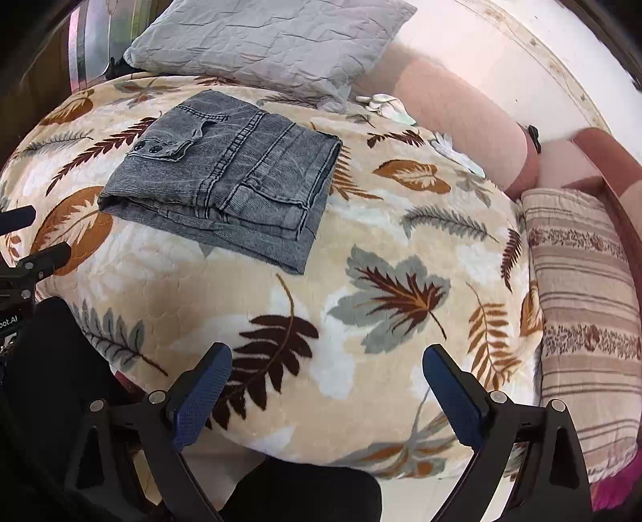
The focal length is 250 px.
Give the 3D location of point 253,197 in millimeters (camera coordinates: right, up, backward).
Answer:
(-61, 67, -199)

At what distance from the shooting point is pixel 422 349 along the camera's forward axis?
24.2cm

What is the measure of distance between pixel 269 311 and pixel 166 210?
0.137 meters

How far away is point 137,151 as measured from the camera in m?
0.169

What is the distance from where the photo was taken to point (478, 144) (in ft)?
1.718

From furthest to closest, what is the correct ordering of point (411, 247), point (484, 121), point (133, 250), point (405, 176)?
point (484, 121)
point (405, 176)
point (411, 247)
point (133, 250)

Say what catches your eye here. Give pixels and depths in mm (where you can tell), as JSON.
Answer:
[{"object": "pants", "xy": [224, 177], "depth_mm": 203}, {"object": "striped cushion", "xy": [582, 313]}]

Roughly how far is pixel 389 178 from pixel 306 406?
0.347 metres

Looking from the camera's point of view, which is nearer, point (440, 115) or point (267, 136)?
point (267, 136)

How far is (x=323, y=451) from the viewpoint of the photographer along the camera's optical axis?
0.594ft

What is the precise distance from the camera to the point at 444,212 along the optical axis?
1.272ft

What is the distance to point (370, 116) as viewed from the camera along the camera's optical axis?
0.455m

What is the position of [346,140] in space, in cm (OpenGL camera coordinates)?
(3.7, 23.7, -38.8)

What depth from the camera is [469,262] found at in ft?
1.141

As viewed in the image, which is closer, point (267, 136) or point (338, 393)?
point (338, 393)

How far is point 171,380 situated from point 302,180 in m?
0.239

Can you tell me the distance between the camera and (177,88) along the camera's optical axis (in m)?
0.326

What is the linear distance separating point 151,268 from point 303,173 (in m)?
0.190
